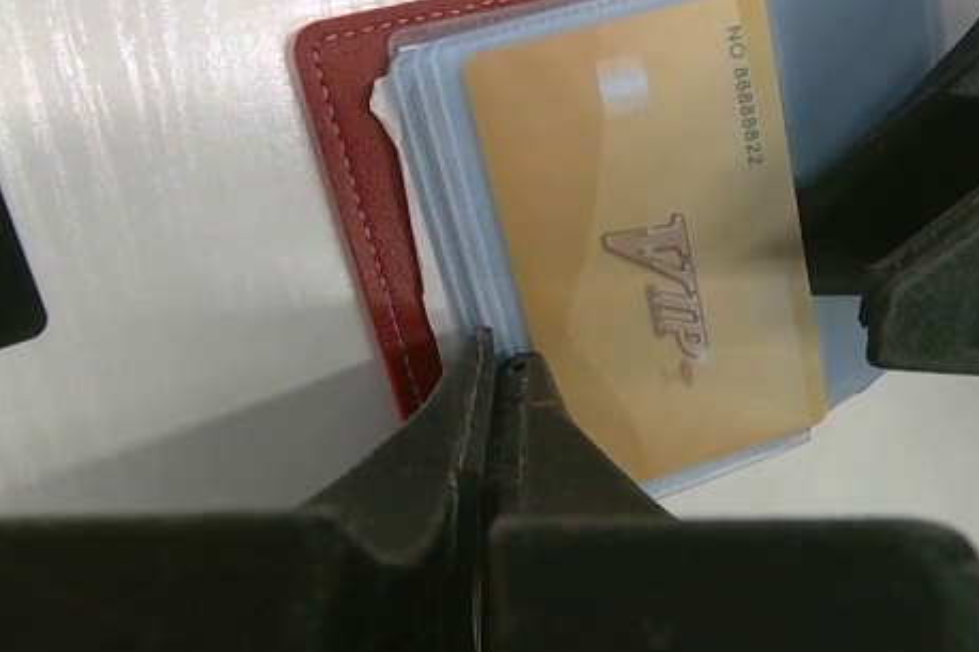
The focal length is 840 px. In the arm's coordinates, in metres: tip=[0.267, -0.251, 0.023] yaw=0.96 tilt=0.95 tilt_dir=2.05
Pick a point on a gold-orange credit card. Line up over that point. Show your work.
Gold-orange credit card: at (633, 140)
Spot straight below the gripper: (490, 364)
Error right in the image ≈ 0.019 m
Error up in the image ≈ 0.041 m
Image right, in the arm's axes = (cos(yaw), sin(yaw)) = (cos(0.96), sin(0.96)) = (0.574, 0.819)
Image up, in the arm's axes = (-sin(yaw), cos(yaw)) = (-0.819, 0.574)
Move = error right × image right + error up × image up = 0.019 × (0.574, 0.819) + 0.041 × (-0.819, 0.574) = (-0.023, 0.039) m
New position = tip + move = (0.267, -0.251) + (-0.023, 0.039) = (0.244, -0.212) m
Length of the move = √((-0.023)² + 0.039²) = 0.045 m
Already lined up (within 0.02 m)? 0.045 ≥ 0.02, so no
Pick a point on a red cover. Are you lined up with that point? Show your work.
Red cover: at (338, 52)
Spot straight below the gripper: (490, 364)
Error right in the image ≈ -0.028 m
Error up in the image ≈ 0.055 m
Image right, in the arm's axes = (cos(yaw), sin(yaw)) = (cos(0.96), sin(0.96)) = (0.574, 0.819)
Image up, in the arm's axes = (-sin(yaw), cos(yaw)) = (-0.819, 0.574)
Move = error right × image right + error up × image up = -0.028 × (0.574, 0.819) + 0.055 × (-0.819, 0.574) = (-0.061, 0.009) m
New position = tip + move = (0.267, -0.251) + (-0.061, 0.009) = (0.206, -0.242) m
Length of the move = √((-0.061)² + 0.009²) = 0.062 m
Lined up (within 0.02 m)? 0.062 ≥ 0.02, so no
